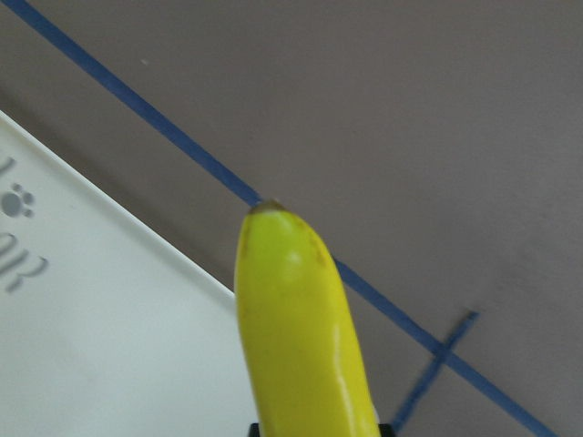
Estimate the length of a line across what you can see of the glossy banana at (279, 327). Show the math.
True size ~ 4.3 cm
Edges: (240, 336), (349, 313)
Size in the image = sqrt((349 - 240)**2 + (336 - 313)**2) = 111 px
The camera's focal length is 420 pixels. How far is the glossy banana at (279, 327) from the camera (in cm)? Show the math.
Depth = focal length * true size / size in the image = 420 * 4.3 / 111 = 16.3 cm
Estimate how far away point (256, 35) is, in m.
0.283
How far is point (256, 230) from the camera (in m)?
0.169
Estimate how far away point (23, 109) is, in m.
0.259
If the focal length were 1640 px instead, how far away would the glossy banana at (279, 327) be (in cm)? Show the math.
Depth = focal length * true size / size in the image = 1640 * 4.3 / 111 = 63.5 cm
